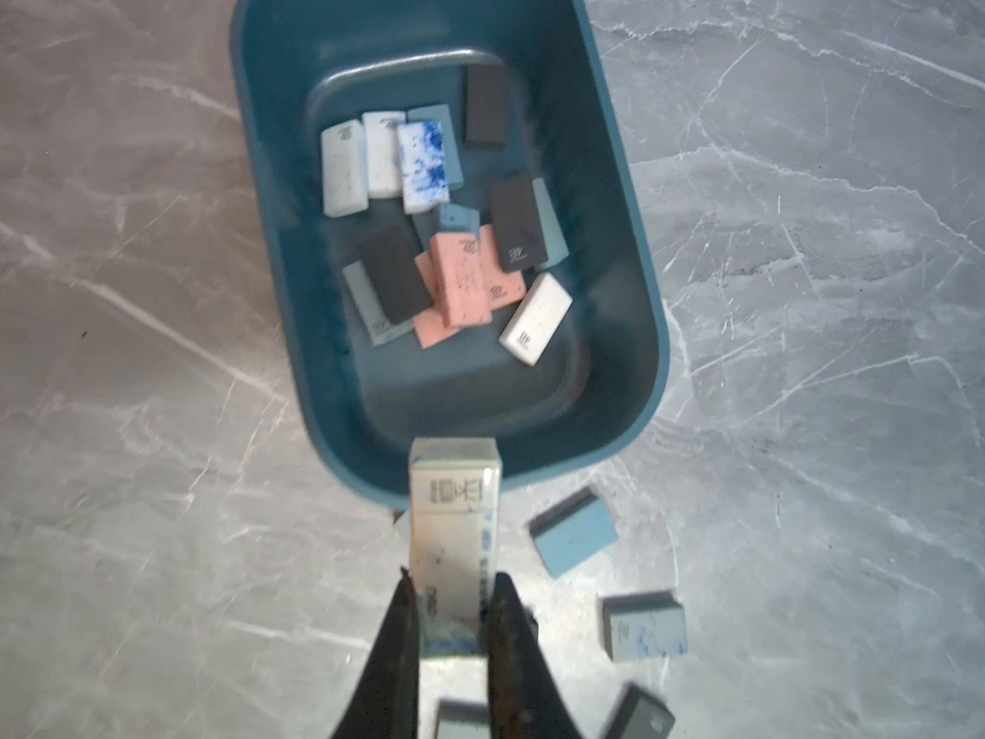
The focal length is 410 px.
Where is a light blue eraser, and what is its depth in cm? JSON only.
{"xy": [550, 224], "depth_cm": 22.9}
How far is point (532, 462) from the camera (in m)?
0.187
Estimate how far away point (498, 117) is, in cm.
24.2
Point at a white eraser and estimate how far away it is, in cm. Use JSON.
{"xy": [541, 311], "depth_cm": 23.1}
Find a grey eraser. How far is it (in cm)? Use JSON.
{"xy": [644, 627], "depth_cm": 23.2}
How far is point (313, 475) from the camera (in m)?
0.233
